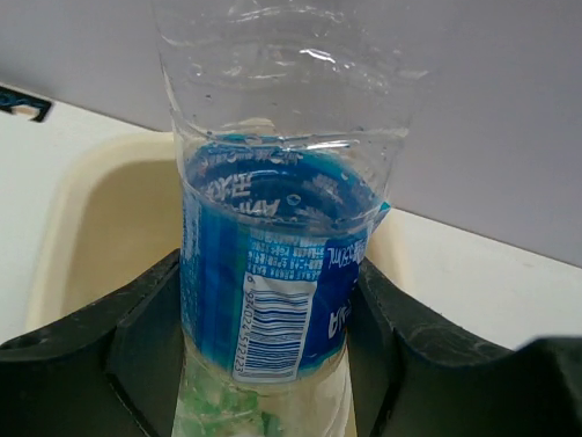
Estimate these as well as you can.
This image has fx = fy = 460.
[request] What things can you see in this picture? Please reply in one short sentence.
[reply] I can see a clear plastic bottle with a blue label, black gripper fingers, a cream-coloured bin and a white surface with a grey area behind it.
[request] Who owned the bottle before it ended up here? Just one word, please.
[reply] Unknown
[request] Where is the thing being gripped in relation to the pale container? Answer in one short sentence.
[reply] The bottle is held between the gripper fingers, over the cream-coloured bin.
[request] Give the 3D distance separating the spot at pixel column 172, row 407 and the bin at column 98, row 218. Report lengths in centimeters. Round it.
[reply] 19
